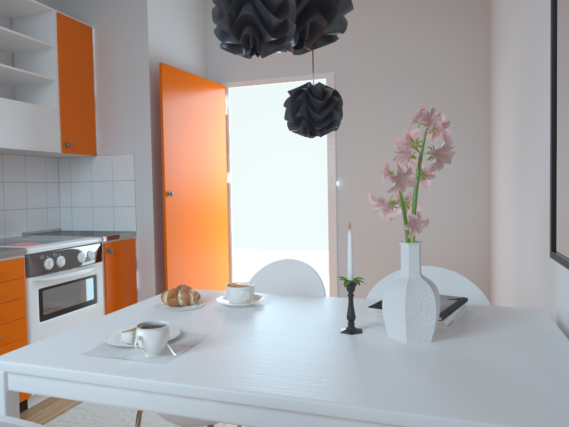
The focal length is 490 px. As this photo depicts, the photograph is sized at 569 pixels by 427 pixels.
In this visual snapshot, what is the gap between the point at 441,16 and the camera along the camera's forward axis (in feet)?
11.9

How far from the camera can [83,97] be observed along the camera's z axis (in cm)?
346

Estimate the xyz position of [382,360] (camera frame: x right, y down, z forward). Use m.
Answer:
(0.25, 0.33, 1.08)

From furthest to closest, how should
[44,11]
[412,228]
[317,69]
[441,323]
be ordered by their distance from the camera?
1. [317,69]
2. [44,11]
3. [441,323]
4. [412,228]

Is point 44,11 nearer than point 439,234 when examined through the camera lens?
Yes

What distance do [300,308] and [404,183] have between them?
0.59m

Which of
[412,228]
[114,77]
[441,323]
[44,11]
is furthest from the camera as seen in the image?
[114,77]

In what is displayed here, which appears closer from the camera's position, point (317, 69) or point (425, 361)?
point (425, 361)

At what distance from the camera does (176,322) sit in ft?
4.64

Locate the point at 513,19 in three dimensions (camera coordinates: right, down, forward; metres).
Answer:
(1.14, -0.88, 2.30)

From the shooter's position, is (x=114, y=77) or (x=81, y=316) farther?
(x=114, y=77)

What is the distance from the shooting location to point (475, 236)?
3.62 metres

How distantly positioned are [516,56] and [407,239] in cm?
145

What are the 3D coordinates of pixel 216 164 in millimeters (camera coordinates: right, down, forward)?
(-437, -358, 4035)

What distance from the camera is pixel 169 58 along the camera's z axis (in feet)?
12.0

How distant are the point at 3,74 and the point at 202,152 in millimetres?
1434

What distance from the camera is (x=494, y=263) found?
3.22m

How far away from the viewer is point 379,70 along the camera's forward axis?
380cm

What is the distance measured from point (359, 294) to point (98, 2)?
9.63 ft

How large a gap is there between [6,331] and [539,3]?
2710mm

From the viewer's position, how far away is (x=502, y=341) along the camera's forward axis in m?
1.19

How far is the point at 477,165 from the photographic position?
3596mm

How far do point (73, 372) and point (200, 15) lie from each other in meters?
3.69
